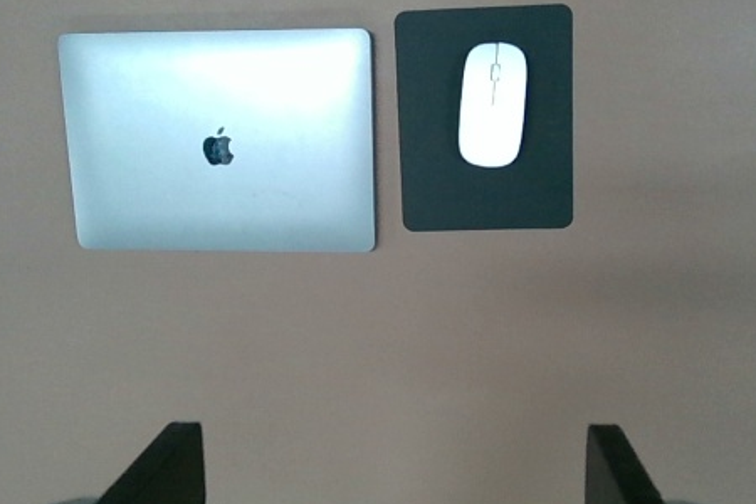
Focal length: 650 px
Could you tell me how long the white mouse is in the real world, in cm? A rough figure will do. 12 centimetres
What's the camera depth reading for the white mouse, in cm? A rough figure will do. 60 centimetres
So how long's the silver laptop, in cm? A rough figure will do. 31 centimetres
